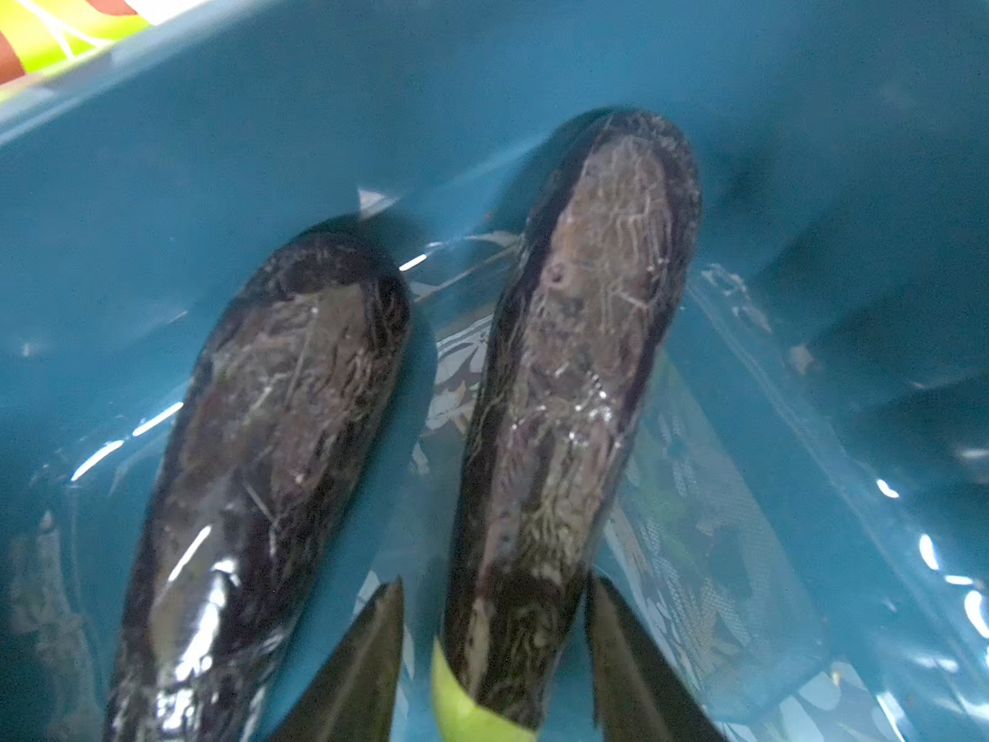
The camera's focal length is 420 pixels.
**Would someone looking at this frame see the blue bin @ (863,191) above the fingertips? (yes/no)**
Yes.

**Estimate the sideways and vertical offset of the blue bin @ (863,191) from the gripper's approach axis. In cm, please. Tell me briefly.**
Move the gripper 7 centimetres right and 8 centimetres up.

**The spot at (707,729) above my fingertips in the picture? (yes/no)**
No.

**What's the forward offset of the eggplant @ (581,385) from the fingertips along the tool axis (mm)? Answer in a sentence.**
Measured along the approach axis, the fingertips are short of the eggplant @ (581,385) by 14 millimetres.

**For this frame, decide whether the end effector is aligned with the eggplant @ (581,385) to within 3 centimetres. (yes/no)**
no

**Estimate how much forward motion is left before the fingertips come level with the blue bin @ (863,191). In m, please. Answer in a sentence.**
The fingertips would come level with the blue bin @ (863,191) after a forward move of 0.03 metres.

